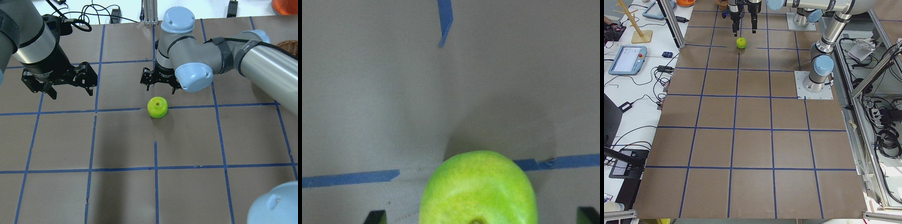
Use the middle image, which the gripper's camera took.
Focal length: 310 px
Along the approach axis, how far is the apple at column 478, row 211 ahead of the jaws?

2.9 cm

